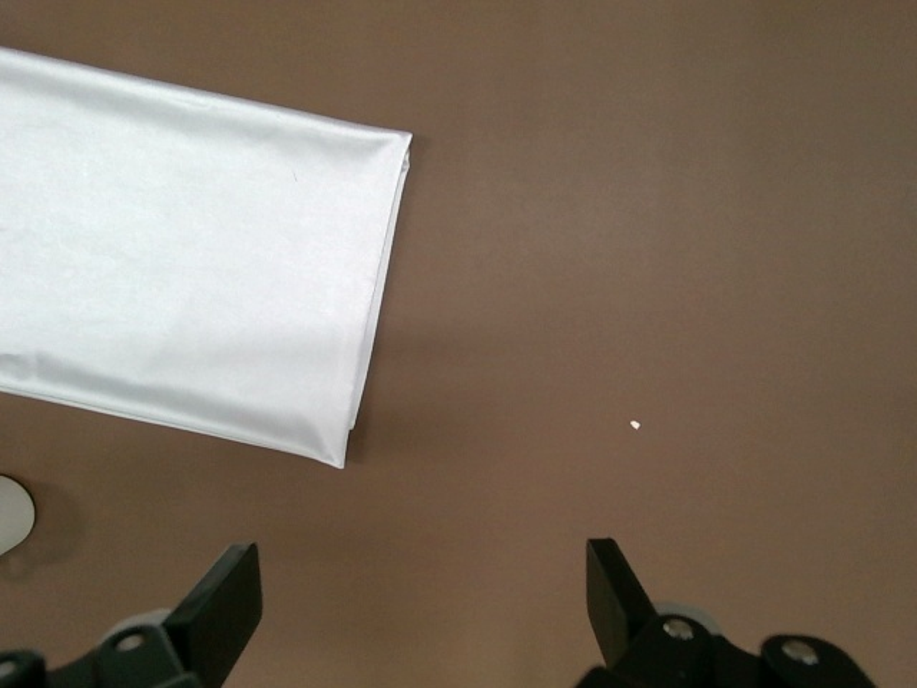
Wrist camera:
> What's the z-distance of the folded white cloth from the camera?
576 mm
